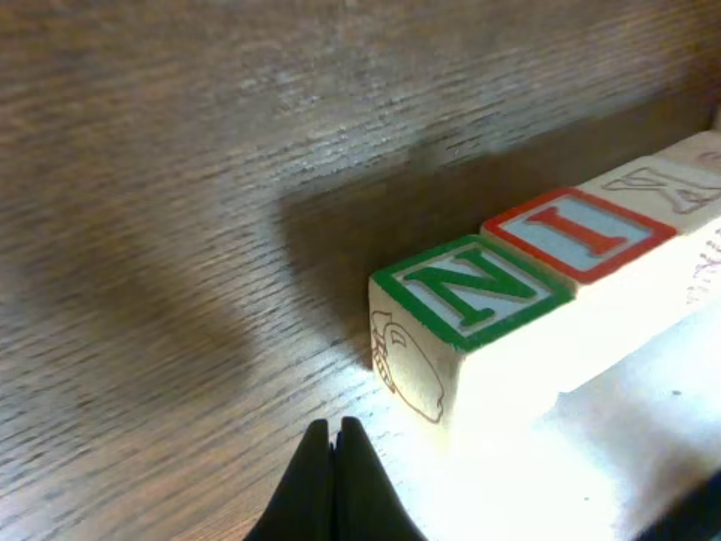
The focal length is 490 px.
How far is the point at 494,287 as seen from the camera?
93 mm

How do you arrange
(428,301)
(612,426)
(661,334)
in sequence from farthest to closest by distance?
(612,426)
(661,334)
(428,301)

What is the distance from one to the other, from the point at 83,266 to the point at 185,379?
1.18 inches

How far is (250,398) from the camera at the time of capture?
10.2cm

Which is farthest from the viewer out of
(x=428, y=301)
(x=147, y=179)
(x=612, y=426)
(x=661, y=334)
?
(x=612, y=426)

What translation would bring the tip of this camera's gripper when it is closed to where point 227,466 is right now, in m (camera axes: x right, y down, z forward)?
(-0.025, 0.010, 0.013)

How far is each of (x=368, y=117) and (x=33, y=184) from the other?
52mm

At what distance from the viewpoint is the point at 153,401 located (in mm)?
89

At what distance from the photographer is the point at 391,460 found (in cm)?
14.2

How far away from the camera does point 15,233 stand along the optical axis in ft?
0.211

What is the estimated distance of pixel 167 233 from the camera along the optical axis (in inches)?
2.99

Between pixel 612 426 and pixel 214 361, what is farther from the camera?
pixel 612 426

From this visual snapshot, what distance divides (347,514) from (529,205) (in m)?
0.082

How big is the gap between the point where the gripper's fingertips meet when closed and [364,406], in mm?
29

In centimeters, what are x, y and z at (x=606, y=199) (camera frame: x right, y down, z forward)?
(5.7, -1.6, 11.5)

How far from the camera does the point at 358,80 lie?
81 millimetres

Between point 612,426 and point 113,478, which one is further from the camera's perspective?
point 612,426

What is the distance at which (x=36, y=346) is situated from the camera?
7.3cm

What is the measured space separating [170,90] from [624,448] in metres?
0.276

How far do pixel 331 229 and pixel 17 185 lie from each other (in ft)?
0.164

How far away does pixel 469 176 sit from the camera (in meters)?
0.105

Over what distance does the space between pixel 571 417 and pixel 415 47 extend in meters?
0.168

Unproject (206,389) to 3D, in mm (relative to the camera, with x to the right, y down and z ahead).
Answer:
(-30, 23, 94)

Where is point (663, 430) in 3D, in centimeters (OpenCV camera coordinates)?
(17.0, 9.0, 28.0)

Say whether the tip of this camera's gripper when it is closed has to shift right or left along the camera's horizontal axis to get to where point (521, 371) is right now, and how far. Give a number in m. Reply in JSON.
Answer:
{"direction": "right", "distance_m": 0.035}

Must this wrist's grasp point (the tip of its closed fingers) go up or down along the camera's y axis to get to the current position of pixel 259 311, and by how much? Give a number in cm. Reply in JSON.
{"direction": "up", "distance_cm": 2.6}
